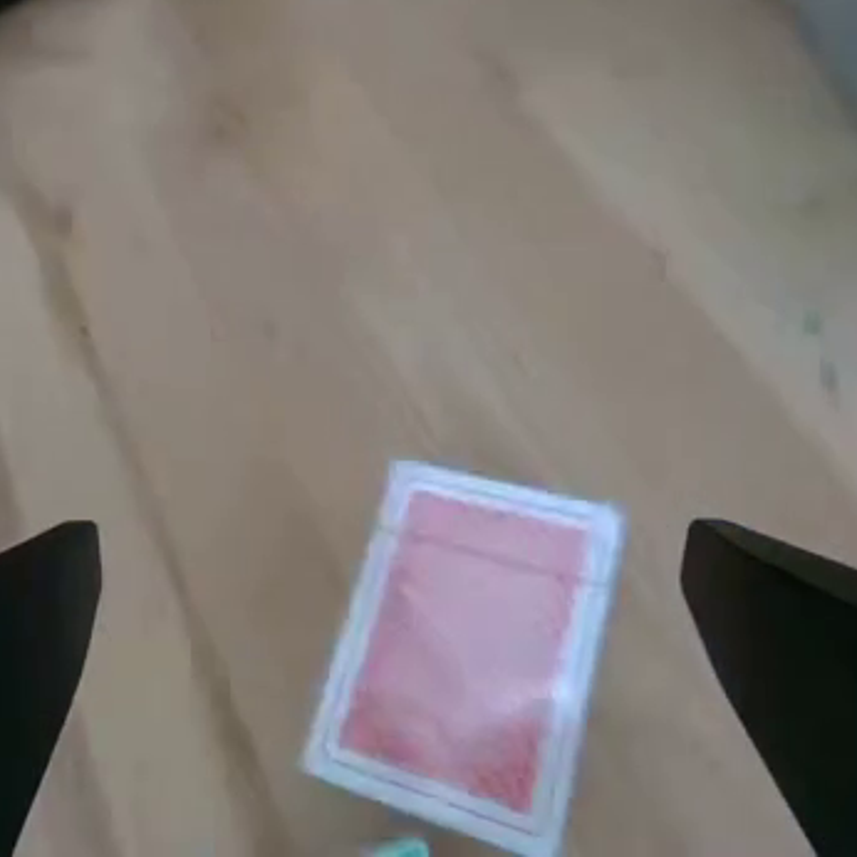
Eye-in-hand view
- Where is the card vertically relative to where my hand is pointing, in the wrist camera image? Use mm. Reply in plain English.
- To line the gripper up with the card in its own frame, it must move 79 mm down.
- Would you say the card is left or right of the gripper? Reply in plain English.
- Relative to the gripper, the card is on the right.
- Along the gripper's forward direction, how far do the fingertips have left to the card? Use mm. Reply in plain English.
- The approach depth from the fingertips to the card is about 67 mm.
